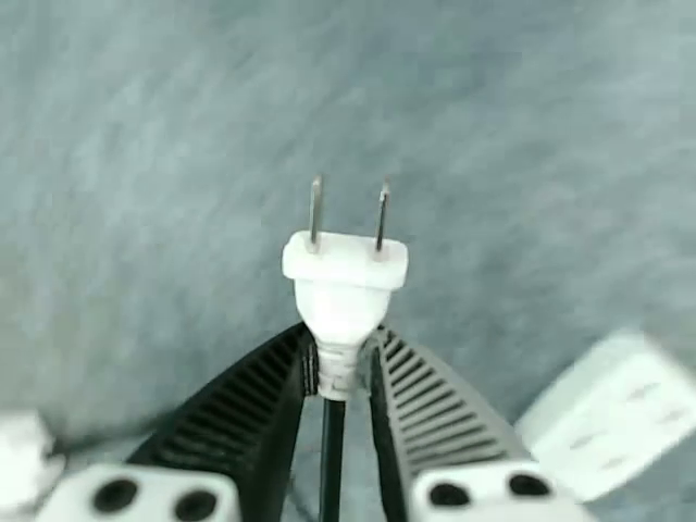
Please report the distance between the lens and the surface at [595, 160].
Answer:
Around 13.7 cm
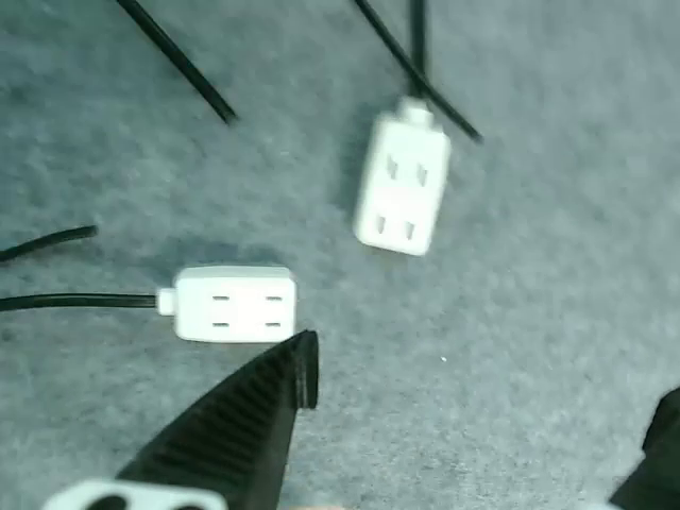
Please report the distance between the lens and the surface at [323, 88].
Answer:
Around 19.3 cm
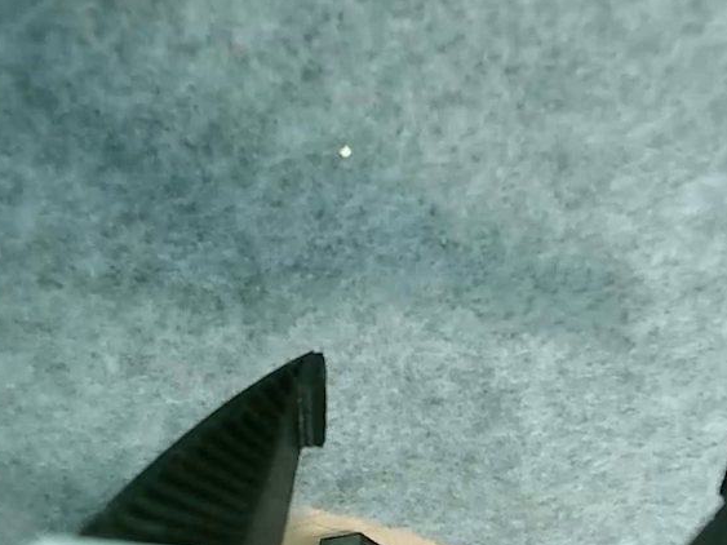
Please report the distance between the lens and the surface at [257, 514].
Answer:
Around 8.6 cm
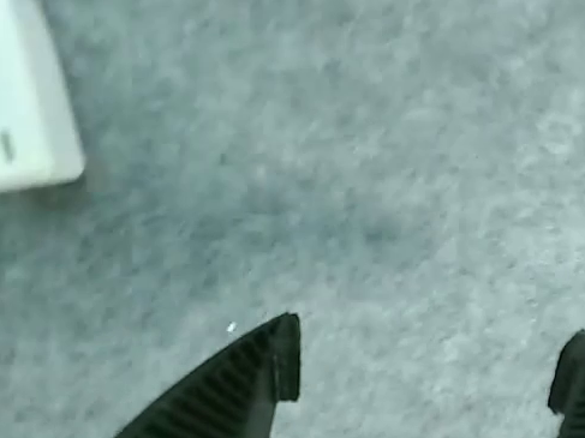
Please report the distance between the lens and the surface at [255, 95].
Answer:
Around 14.8 cm
